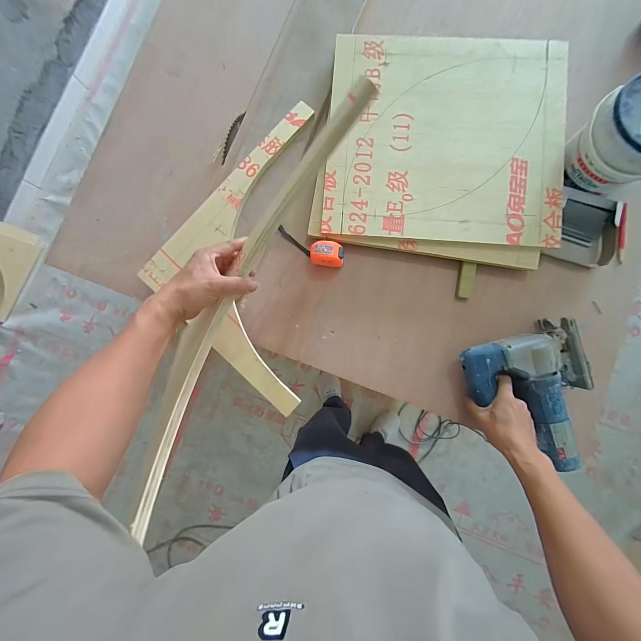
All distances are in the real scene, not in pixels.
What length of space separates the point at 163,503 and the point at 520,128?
1830mm

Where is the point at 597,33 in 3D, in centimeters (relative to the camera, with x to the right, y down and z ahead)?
(59.7, -62.0, 59.7)

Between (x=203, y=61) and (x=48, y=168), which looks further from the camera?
(x=48, y=168)

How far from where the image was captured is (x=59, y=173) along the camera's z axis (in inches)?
61.35

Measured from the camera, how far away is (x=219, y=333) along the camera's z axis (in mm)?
557

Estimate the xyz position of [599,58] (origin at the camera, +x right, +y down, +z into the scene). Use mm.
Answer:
(592, -557, 587)

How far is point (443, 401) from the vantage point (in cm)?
56.7

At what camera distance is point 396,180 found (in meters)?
0.556

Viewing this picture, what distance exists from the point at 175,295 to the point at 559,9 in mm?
999

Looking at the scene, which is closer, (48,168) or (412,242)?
(412,242)

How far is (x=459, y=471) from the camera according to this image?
4.241 feet

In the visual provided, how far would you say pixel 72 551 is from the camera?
0.201 m

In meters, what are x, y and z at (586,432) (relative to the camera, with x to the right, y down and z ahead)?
(1.279, 0.540, 1.329)

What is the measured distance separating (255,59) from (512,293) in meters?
0.792

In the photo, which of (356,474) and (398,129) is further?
(398,129)

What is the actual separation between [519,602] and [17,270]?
2.808 meters

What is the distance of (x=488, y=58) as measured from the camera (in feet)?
1.836

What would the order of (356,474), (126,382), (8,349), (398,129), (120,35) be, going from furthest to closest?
(120,35) → (8,349) → (398,129) → (356,474) → (126,382)

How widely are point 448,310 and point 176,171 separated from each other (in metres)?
0.674

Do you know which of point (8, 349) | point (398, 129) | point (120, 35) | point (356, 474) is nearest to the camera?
point (356, 474)

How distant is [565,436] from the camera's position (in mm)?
491

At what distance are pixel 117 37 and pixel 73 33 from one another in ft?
0.820

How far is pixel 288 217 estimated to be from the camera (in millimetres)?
597
